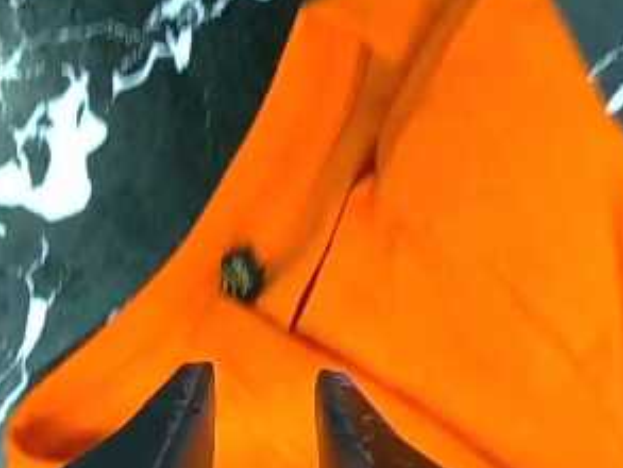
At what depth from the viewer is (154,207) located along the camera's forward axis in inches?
9.06

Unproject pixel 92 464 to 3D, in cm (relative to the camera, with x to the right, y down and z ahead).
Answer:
(-2.6, 2.7, 9.5)

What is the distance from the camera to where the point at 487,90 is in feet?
0.702

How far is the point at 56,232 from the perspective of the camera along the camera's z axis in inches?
8.92

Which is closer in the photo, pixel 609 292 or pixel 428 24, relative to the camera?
pixel 428 24

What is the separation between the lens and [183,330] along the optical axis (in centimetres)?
23.0

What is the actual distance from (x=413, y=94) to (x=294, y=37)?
0.116 feet

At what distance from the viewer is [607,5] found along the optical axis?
24.4cm

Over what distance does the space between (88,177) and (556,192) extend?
126 millimetres

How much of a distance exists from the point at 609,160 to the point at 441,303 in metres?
0.059

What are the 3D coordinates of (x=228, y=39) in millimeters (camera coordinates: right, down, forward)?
(-23, -52, 226)

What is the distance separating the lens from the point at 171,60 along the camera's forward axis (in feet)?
0.737

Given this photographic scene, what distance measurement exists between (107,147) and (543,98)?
0.116 metres

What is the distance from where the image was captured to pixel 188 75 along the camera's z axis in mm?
226

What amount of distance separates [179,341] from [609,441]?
133 mm

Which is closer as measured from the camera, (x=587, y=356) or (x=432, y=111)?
(x=432, y=111)

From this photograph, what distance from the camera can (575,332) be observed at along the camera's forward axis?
240 mm

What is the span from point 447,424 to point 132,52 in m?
0.138

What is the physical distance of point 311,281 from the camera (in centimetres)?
23.2

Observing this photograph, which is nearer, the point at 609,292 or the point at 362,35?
the point at 362,35

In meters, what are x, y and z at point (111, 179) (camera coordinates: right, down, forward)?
(-0.055, -0.015, 0.227)
